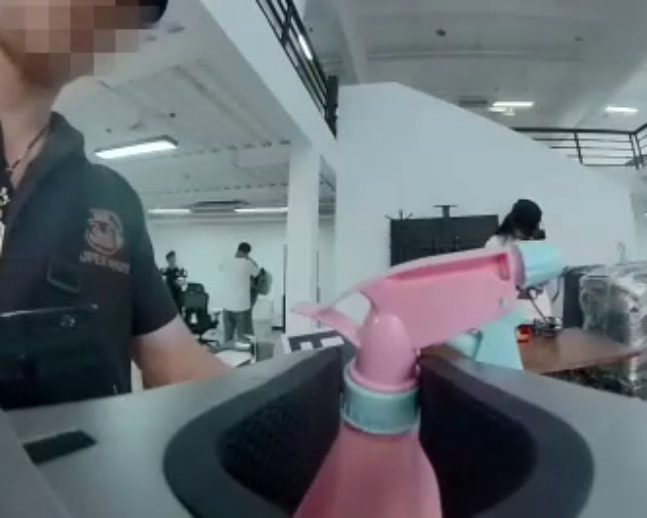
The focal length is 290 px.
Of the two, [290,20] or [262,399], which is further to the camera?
[290,20]

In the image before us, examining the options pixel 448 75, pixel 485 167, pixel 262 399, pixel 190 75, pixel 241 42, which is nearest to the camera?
pixel 262 399

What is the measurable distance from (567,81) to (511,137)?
3.190m

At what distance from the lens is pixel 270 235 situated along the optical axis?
5.286 meters

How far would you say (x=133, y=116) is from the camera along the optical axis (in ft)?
9.423

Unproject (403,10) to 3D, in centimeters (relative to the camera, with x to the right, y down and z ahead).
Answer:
(112.0, -390.2, 353.8)

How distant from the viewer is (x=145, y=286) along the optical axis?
406 mm

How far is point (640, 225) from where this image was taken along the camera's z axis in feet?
10.490

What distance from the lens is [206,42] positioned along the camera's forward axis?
1449 mm

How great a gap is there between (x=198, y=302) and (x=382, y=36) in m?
5.250

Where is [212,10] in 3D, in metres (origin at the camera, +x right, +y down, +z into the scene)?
(-0.656, -1.263, 1.227)

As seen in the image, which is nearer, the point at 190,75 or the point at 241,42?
the point at 241,42

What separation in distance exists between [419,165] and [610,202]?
2.569m

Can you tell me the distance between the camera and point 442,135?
10.019 feet

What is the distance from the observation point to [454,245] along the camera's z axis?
9.698 ft

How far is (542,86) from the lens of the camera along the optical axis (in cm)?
407.5

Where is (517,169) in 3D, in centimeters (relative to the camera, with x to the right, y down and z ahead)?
(223.0, -100.6, 283.7)

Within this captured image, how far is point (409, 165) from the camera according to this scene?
3168 mm

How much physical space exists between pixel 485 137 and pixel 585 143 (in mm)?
2403

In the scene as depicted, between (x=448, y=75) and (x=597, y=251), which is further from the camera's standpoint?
(x=448, y=75)

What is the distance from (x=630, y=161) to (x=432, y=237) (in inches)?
158.47

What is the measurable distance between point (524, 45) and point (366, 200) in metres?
4.223

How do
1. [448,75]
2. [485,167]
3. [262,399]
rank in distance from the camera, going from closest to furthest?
[262,399] → [485,167] → [448,75]
